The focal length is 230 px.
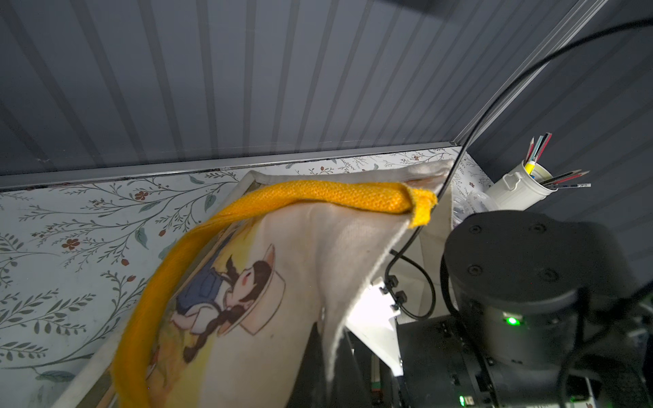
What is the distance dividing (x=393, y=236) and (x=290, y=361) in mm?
62

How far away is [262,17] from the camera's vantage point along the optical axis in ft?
0.987

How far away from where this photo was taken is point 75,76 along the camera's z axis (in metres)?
0.274

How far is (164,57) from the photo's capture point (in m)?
0.293

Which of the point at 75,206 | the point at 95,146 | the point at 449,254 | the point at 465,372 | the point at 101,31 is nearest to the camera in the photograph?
the point at 449,254

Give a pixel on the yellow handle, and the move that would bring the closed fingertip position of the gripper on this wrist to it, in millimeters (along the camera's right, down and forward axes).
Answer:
(318, 196), offset (-4, -54, 25)

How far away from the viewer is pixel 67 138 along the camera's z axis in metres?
0.323

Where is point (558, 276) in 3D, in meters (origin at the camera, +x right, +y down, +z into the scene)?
(0.099, 0.029, 0.097)

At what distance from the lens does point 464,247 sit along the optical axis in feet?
0.407

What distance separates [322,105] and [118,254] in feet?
1.280

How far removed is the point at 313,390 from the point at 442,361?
12.9cm

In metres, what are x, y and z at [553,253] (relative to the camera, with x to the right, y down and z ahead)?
(0.104, 0.021, 0.104)

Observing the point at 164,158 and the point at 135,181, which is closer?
the point at 135,181

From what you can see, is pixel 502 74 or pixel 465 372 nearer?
pixel 465 372

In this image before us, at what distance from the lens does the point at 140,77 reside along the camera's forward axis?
29.9 cm

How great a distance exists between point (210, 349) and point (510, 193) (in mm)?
678

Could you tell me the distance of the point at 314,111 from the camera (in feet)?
1.484

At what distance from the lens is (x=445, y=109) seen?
2.025 feet
